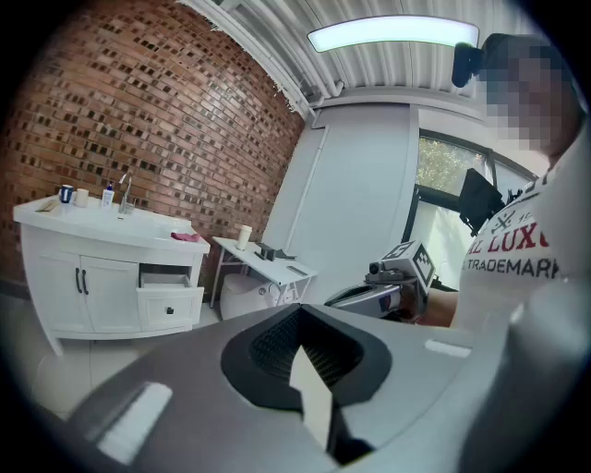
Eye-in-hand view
(1) distance camera pixel x=174, y=183
Solution: Approximately 838 millimeters.
(2) Compare pixel x=341, y=226 with pixel x=243, y=242: which one is closer to the camera?
Solution: Pixel x=243, y=242.
(3) camera to pixel x=216, y=272 distance pls
Solution: Approximately 1209 millimeters.
(4) Distance of pixel x=388, y=234 from the lens?
Solution: Approximately 1074 millimeters.
